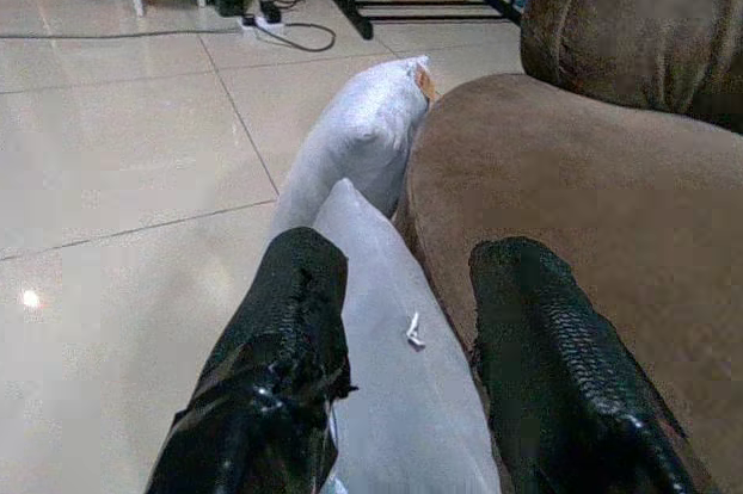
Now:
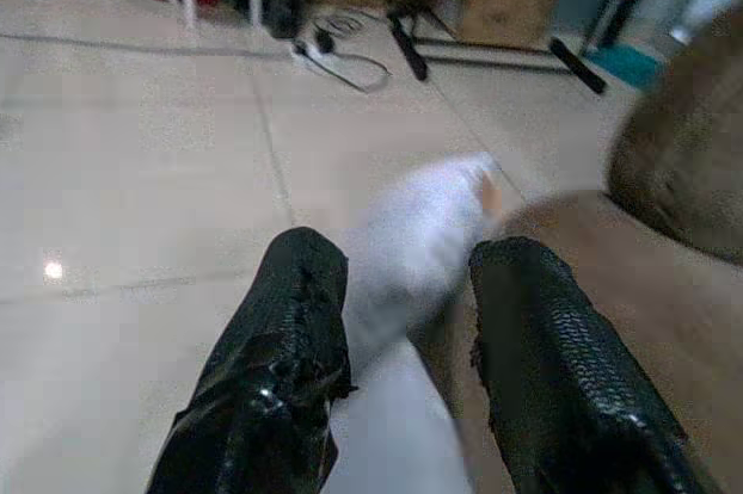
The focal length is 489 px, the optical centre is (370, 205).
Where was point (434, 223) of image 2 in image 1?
[379, 96]
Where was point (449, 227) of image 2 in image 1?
[393, 99]
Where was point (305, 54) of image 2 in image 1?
[254, 24]
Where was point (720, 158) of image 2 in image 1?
[599, 14]
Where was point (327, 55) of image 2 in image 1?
[275, 24]
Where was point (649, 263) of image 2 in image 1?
[555, 104]
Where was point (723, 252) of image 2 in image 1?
[616, 96]
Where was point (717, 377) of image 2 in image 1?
[604, 162]
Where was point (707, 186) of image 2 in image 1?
[594, 40]
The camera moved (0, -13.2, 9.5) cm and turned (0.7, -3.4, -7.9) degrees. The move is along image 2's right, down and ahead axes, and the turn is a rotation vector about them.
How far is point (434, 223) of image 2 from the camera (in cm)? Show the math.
Match in image 1: (379, 96)
Lens distortion: small
Without the rotation = (379, 96) rotated by (-0.7, 3.4, 7.9) degrees = (422, 106)
Shift in y = 106 − 223 = -117 px
Pixels from centre = 106 − 205 = -99 px
Depth = (focal length × move down − pixels from centre × move ahead) ÷ shift = (489 × (-13.2) − (-99) × 9.5) ÷ (-117) = (-6454.8 − (-940.5)) ÷ (-117) = -5514.3 ÷ (-117) = 47.1 cm
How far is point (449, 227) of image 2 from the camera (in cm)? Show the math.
Match in image 1: (393, 99)
Lens distortion: small
Without the rotation = (393, 99) rotated by (-0.7, 3.4, 7.9) degrees = (436, 111)
Shift in y = 111 − 227 = -116 px
Pixels from centre = 111 − 205 = -94 px
Depth = (focal length × move down − pixels from centre × move ahead) ÷ shift = (489 × (-13.2) − (-94) × 9.5) ÷ (-116) = (-6454.8 − (-893)) ÷ (-116) = -5561.8 ÷ (-116) = 47.9 cm
